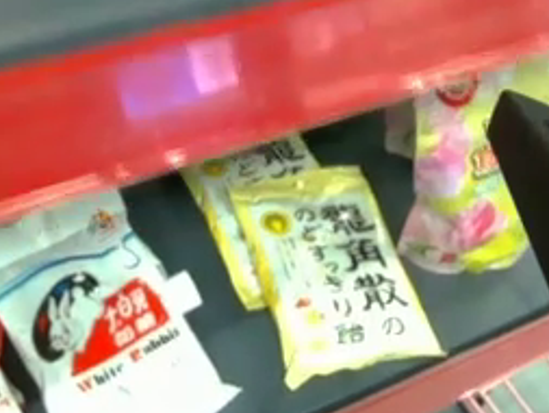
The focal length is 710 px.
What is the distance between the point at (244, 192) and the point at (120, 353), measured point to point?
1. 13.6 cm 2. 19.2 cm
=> 2
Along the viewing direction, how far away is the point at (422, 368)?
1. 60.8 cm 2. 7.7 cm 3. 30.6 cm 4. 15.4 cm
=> 1
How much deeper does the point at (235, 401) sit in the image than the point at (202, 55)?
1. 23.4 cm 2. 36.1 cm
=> 2
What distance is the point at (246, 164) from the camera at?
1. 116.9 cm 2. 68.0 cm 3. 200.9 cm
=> 2
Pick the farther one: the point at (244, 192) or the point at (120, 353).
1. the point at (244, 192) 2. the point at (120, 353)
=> 1
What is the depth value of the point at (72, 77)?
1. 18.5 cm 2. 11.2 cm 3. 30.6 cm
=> 1
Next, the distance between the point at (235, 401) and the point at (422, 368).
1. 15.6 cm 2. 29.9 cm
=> 1
